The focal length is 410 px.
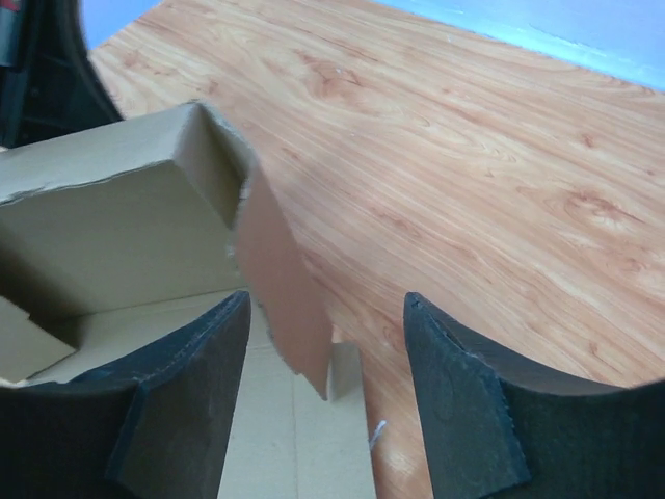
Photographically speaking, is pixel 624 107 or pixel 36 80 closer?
pixel 36 80

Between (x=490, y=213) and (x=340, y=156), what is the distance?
0.531ft

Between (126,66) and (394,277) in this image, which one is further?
(126,66)

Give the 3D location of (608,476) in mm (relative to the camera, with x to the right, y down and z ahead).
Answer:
(31, 26, 44)

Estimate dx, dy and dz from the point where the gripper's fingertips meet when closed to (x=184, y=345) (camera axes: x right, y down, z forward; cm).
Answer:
(-2.8, 0.4, -5.5)

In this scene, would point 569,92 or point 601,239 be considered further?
point 569,92

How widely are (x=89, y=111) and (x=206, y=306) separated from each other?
183mm

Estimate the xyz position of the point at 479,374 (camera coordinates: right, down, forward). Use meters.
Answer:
(0.028, 0.024, 0.075)

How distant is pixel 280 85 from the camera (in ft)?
1.657

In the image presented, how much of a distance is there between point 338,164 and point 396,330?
0.185 m

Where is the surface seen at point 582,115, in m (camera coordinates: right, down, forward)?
(0.242, -0.126, 0.383)

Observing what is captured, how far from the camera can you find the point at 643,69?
394mm

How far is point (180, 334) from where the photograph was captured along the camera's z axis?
0.335 feet

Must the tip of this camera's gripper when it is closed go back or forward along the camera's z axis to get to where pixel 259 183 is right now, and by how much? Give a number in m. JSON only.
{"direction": "forward", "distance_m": 0.041}

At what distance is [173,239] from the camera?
28.9cm

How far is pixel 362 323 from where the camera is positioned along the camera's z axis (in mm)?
327

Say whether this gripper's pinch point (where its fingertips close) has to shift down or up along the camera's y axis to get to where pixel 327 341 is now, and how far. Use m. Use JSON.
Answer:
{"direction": "down", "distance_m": 0.052}

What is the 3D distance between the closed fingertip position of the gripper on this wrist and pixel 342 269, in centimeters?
20.8

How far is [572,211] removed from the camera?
0.336 metres

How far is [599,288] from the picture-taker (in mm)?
301

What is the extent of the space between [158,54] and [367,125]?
38.0 cm

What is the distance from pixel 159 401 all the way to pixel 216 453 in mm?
44

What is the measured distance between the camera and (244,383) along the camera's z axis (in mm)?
322

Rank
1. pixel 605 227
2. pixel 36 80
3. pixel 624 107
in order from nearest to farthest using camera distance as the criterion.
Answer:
pixel 36 80 < pixel 605 227 < pixel 624 107

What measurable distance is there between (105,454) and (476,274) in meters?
0.308

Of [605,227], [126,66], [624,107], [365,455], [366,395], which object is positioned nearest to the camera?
[365,455]

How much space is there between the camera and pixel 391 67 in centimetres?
47.7
